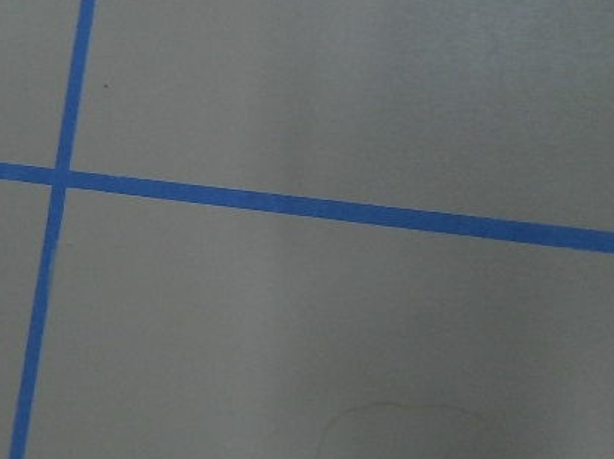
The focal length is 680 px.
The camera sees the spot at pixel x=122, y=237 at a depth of 375 mm.
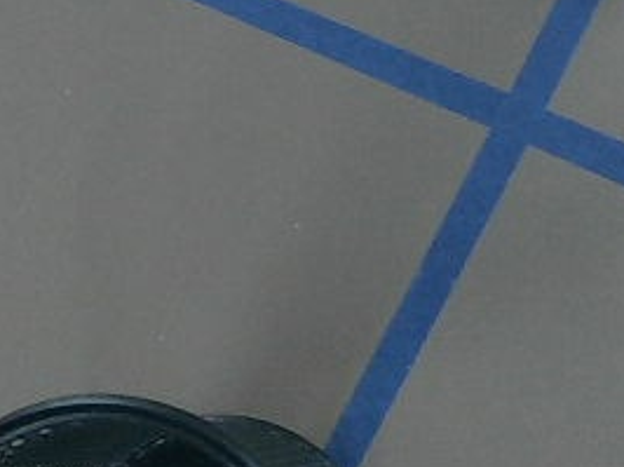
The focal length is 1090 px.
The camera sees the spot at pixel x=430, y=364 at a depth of 279 mm.
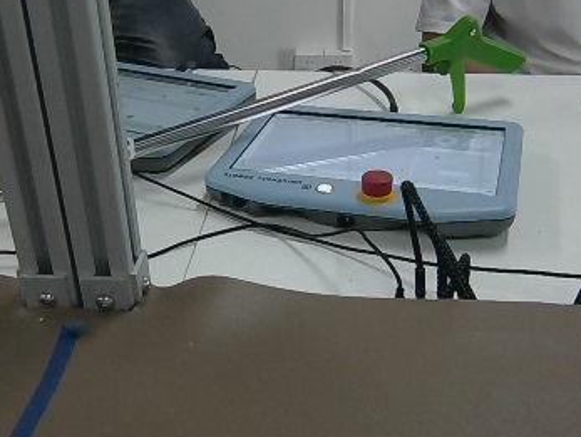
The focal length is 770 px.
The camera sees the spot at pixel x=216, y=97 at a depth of 929 mm.
